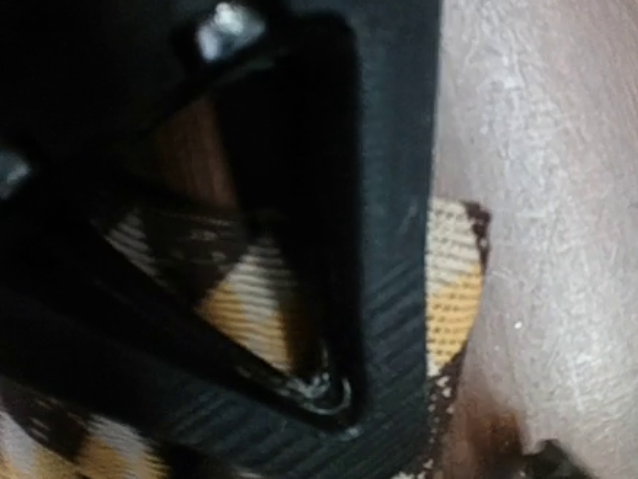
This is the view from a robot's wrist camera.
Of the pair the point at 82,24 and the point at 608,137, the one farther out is the point at 608,137.
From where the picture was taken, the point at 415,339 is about 60 millimeters away.
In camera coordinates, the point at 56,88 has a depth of 31 millimeters.
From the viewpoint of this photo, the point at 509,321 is 95 millimeters away.
